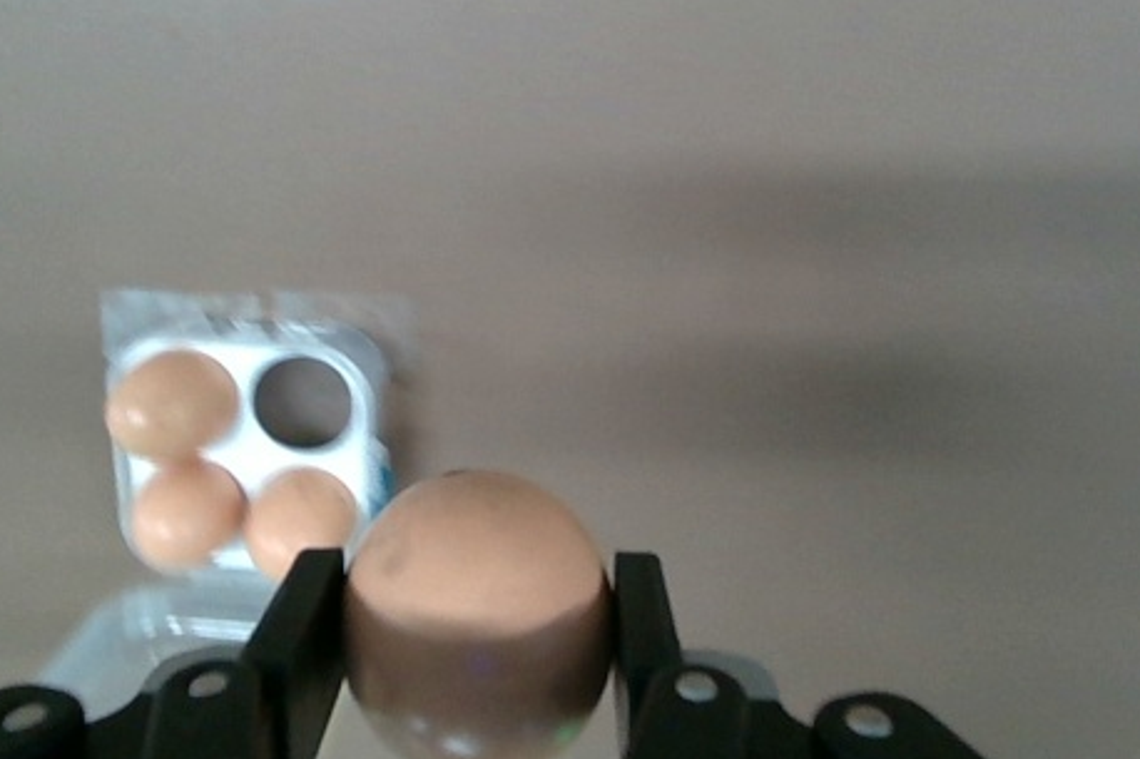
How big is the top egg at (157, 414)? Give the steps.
Actual size ≈ 4.5 cm
Edge pixels: (115, 442), (226, 371)
Apparent size = √((226 - 115)² + (442 - 371)²) = 132 px
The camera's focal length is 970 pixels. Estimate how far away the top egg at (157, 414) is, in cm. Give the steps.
Depth = focal length × actual size / apparent size = 970 × 4.5 / 132 = 33.1 cm
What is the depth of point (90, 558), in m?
0.422
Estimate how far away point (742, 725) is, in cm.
10.9
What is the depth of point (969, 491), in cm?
38.2
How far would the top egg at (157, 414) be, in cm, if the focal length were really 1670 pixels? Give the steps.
Depth = focal length × actual size / apparent size = 1670 × 4.5 / 132 = 56.9 cm
